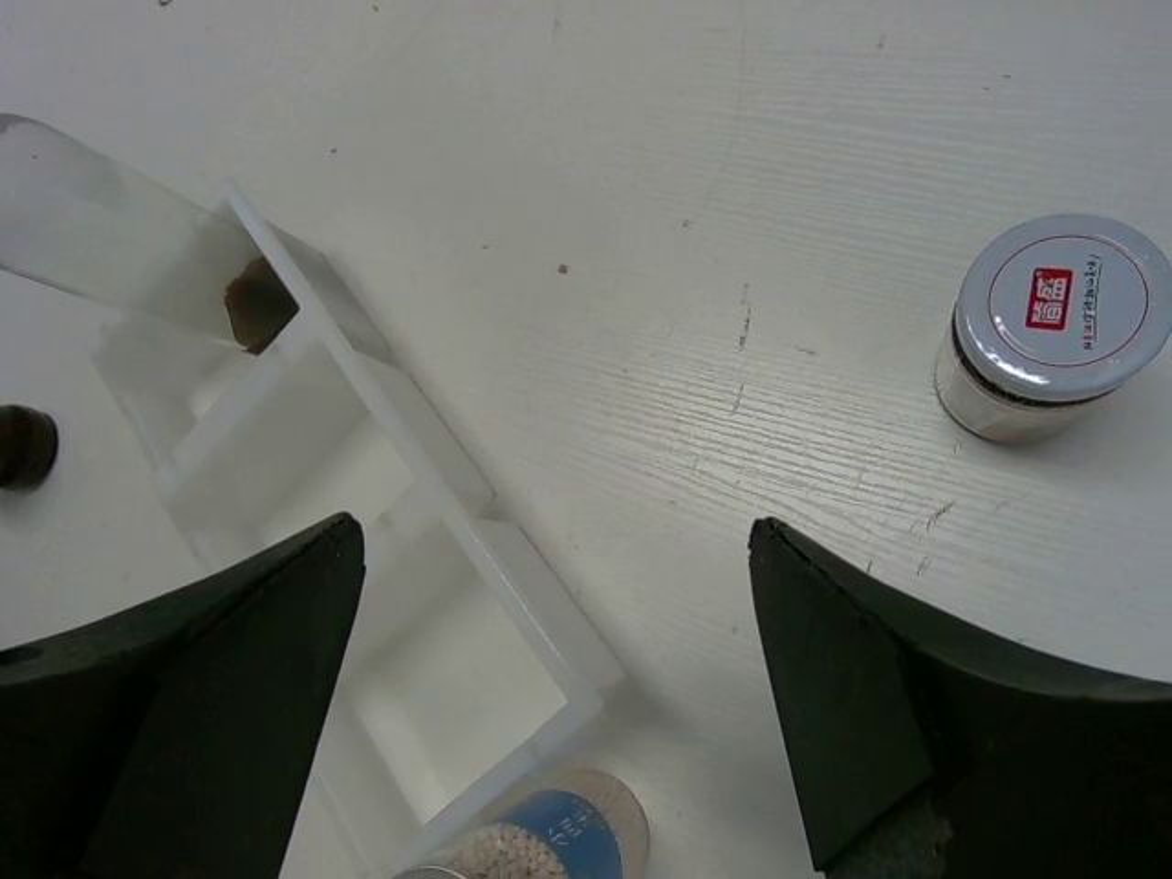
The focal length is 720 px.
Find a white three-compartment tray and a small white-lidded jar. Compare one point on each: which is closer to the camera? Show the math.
White three-compartment tray: pixel (478, 672), depth: about 38.7 cm
Small white-lidded jar: pixel (1064, 306), depth: about 23.0 cm
Depths: 23.0 < 38.7
Closer to the camera: small white-lidded jar
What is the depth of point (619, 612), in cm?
36.7
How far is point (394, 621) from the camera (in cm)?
39.1
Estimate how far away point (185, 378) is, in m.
0.488
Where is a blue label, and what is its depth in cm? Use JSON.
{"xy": [575, 832], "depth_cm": 29.0}
